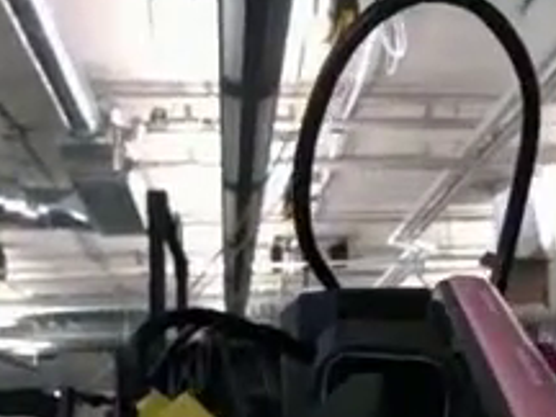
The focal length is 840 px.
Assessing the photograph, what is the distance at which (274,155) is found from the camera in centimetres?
415.0

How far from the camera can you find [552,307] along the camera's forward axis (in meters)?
5.17

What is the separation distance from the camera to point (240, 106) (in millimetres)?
3356

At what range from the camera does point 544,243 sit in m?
5.32
